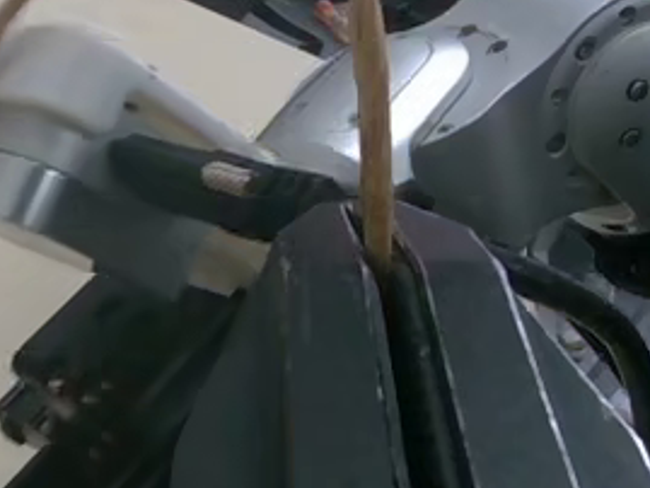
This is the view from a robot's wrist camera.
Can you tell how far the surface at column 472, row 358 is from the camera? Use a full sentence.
Measured from the camera, the surface at column 472, row 358 is 3 in away.
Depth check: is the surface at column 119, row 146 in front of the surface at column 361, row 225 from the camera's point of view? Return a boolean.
false
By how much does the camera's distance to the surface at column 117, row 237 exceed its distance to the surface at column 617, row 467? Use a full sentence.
The difference in camera distance, the surface at column 117, row 237 minus the surface at column 617, row 467, is 3 in.
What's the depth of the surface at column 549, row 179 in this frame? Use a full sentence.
From where the picture was taken, the surface at column 549, row 179 is about 9 in away.
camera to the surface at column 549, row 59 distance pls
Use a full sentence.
The range from the camera to the surface at column 549, row 59 is 9 in.
